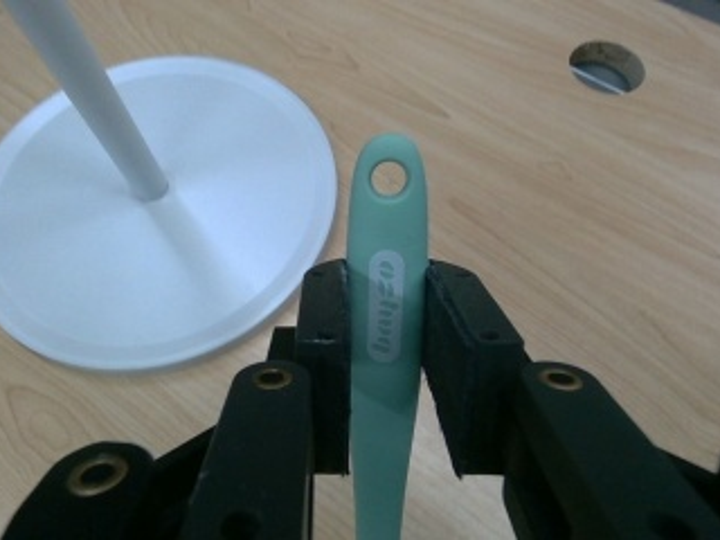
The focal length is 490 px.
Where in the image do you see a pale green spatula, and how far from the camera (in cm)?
(385, 327), 10.3 cm

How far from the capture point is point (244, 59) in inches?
13.05

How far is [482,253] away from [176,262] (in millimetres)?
165

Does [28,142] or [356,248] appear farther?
[28,142]

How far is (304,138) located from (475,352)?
0.237m

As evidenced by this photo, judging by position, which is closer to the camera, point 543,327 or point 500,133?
point 543,327

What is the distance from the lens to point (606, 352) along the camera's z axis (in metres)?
0.250

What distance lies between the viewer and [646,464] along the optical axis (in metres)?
0.055

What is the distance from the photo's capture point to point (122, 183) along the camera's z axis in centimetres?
27.4

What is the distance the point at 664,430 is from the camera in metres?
0.234

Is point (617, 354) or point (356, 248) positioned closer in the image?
point (356, 248)

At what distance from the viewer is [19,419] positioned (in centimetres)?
22.7

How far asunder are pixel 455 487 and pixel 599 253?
5.87 inches

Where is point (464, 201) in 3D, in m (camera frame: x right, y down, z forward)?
(0.061, -0.040, 0.286)

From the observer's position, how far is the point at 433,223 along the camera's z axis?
0.279 m

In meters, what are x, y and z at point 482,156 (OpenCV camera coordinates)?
(0.075, -0.069, 0.301)

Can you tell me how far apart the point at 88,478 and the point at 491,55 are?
1.153 ft

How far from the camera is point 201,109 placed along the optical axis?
29.7cm
